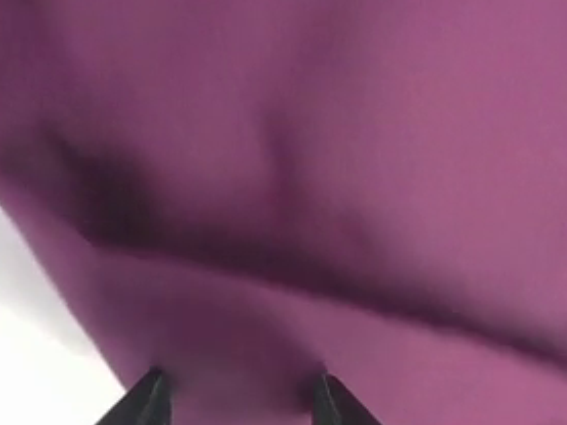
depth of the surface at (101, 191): 136 mm.
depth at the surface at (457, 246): 162 mm.
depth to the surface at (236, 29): 129 mm.
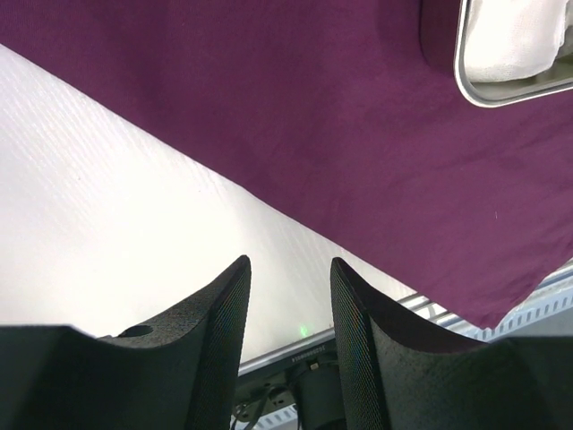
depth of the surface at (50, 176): 190 mm.
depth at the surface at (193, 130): 193 mm.
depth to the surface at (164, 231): 227 mm.
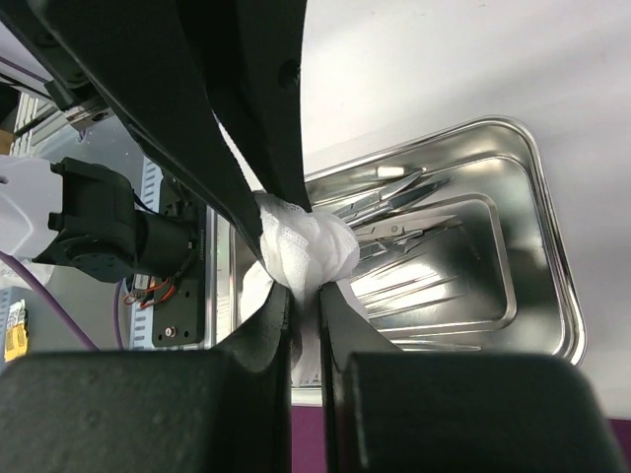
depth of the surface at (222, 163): 111 mm.
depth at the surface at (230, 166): 113 mm.
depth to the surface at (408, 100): 317 mm.
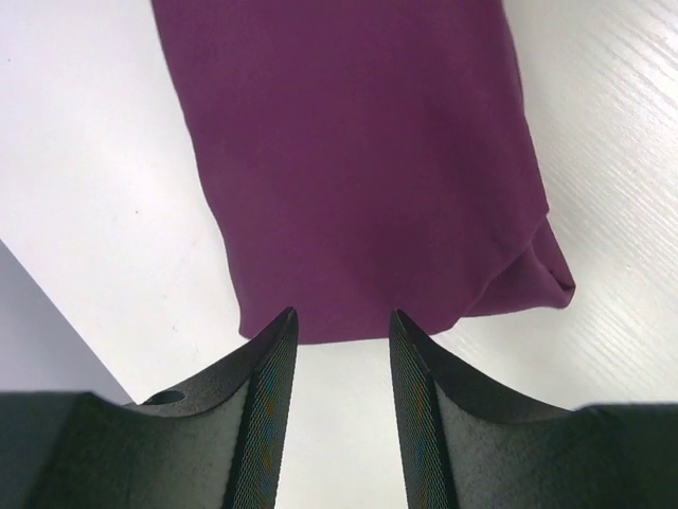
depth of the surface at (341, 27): 236 mm.
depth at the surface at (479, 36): 210 mm.
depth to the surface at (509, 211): 222 mm.
